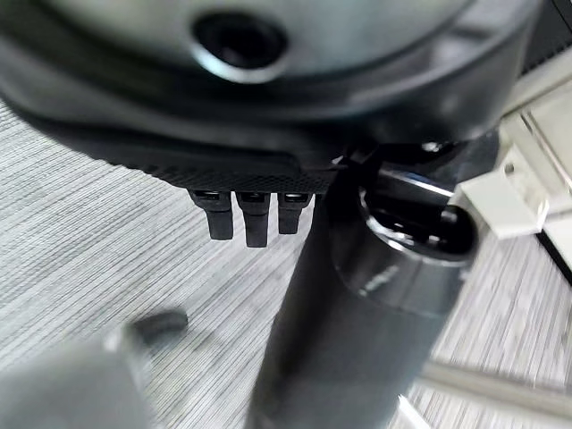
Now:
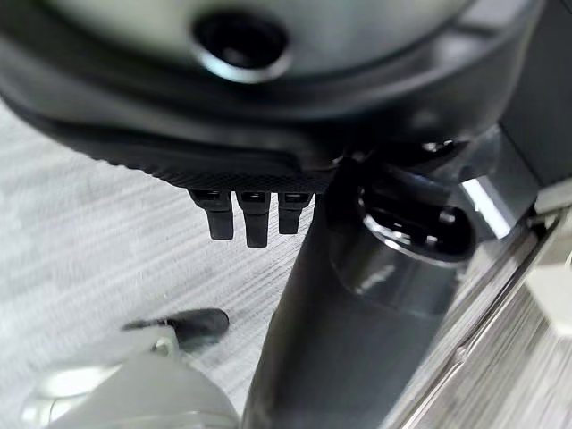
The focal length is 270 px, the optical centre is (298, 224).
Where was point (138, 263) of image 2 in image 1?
[68, 211]
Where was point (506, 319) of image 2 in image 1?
hidden
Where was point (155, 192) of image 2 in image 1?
hidden
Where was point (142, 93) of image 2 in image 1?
on the gripper
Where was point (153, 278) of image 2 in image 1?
[88, 225]
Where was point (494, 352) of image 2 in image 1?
hidden
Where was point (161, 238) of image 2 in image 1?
[90, 184]
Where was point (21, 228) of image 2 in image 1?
out of view
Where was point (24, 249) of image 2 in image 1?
out of view
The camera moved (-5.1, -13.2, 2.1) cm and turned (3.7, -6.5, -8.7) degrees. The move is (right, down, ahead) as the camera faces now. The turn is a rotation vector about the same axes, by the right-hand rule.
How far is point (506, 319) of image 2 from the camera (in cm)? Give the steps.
Same point in image 1: hidden, so can't triangulate
Depth ≈ 84.3 cm
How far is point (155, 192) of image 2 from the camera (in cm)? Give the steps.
Same point in image 1: hidden, so can't triangulate
Depth ≈ 59.9 cm
